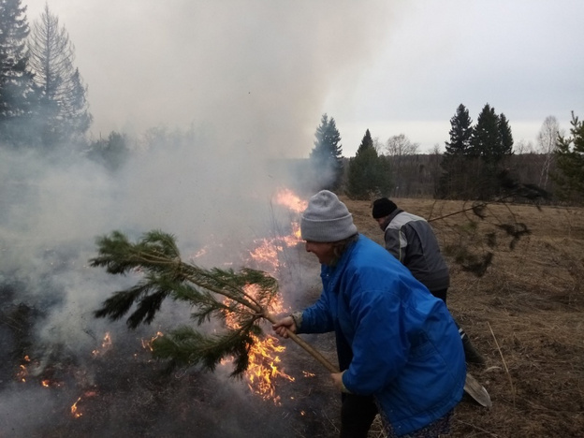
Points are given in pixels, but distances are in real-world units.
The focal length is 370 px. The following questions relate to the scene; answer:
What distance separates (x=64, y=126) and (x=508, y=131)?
1545 inches

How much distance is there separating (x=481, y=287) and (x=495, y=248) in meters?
3.95

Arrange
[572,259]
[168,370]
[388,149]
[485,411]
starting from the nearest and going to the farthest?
[168,370]
[485,411]
[572,259]
[388,149]

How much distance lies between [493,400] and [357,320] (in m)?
3.01

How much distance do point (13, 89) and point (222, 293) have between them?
56.4 ft

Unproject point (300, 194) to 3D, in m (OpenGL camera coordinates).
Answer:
(0.31, 0.87, -12.92)

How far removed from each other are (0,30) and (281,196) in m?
15.0

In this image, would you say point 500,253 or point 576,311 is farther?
point 500,253

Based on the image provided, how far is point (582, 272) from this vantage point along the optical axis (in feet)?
24.4

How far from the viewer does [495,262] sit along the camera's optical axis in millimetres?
9383

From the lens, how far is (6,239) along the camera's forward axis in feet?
21.3

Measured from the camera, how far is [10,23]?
58.4ft

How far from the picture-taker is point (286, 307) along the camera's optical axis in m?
6.04

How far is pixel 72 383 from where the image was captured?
3.81 meters

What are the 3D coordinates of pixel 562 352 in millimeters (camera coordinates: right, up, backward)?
(3424, -1685, -4641)

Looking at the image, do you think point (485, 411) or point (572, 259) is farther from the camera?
point (572, 259)

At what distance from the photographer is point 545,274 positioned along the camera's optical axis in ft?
28.2

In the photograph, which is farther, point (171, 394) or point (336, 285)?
point (171, 394)

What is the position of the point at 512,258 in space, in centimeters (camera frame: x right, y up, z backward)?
(603, -109, -1004)

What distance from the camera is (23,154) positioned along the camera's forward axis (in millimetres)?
8828

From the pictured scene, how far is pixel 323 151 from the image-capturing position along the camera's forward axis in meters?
34.1

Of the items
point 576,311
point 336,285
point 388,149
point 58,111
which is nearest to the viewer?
point 336,285

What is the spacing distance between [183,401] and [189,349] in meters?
1.81
